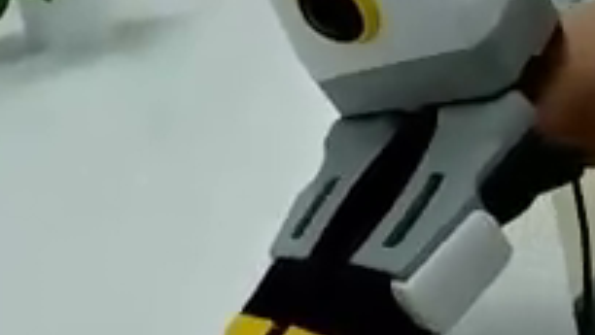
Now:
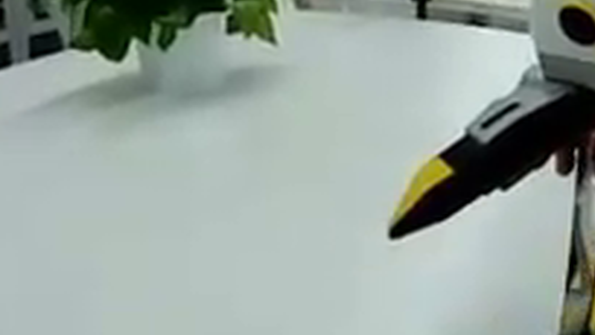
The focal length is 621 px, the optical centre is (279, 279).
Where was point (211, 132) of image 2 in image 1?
[105, 88]
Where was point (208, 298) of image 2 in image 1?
[121, 298]
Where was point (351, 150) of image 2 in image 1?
[272, 97]
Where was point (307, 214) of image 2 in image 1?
[233, 175]
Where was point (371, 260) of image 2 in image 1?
hidden
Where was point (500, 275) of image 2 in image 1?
hidden
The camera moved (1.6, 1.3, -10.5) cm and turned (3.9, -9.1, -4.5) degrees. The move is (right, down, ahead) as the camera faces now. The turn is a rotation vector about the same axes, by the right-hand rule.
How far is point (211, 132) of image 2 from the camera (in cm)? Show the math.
In image 1: (105, 88)
Lens distortion: too large to triangulate
Depth by eye ≈ 76.1 cm
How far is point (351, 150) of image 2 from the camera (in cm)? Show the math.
In image 1: (272, 97)
Lens distortion: too large to triangulate
Depth by eye ≈ 68.9 cm
